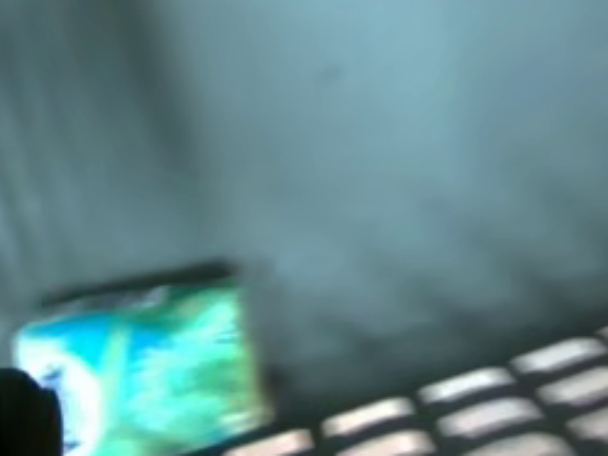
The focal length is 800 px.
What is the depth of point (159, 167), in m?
0.281
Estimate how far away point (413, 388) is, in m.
0.293
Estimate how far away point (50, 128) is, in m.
0.275
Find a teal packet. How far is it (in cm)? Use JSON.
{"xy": [140, 352], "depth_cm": 26.5}
